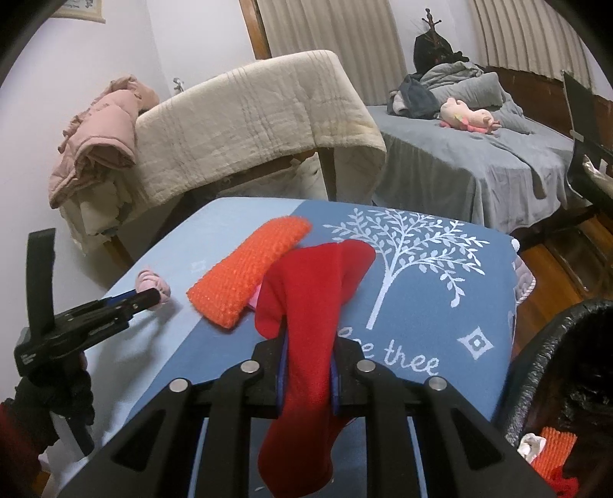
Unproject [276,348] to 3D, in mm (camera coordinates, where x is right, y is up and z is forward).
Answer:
(-12, -35, 90)

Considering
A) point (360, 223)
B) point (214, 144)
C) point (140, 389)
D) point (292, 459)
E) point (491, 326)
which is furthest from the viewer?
point (214, 144)

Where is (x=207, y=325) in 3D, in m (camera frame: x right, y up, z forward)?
(-0.105, -0.068, 0.228)

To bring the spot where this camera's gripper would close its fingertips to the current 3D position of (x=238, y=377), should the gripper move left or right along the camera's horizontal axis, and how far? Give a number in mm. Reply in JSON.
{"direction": "left", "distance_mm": 24}

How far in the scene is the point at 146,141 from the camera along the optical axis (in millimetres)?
460

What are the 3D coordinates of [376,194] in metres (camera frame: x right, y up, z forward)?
(0.408, 0.392, 1.304)

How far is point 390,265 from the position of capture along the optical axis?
0.235m

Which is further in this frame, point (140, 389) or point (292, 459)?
point (140, 389)

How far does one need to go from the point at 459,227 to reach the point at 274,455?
29.9 centimetres

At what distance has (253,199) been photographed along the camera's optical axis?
1.467 ft

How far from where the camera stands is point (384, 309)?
0.648 feet

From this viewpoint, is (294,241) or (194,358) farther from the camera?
(294,241)

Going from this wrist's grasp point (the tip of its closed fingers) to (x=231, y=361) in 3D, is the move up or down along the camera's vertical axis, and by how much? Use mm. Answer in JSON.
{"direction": "down", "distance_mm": 54}

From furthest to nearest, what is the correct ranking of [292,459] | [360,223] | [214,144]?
[214,144]
[360,223]
[292,459]

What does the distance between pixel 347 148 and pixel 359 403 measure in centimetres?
57.7

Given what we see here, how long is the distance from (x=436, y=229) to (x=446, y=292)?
98 mm

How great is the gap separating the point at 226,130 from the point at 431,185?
68.9cm

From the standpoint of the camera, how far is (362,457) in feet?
0.361

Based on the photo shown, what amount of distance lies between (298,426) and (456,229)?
0.276 m

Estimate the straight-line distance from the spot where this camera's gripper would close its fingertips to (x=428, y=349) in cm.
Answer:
10.3

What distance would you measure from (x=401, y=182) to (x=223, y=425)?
1111mm

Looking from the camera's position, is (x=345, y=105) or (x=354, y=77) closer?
(x=345, y=105)

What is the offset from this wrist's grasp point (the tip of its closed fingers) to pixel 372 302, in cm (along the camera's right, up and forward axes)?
(5.8, -0.1, 7.7)

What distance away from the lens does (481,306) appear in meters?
0.167

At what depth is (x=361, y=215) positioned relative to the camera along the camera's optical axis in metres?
0.308

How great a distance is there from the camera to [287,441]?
73 mm

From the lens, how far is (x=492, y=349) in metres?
0.136
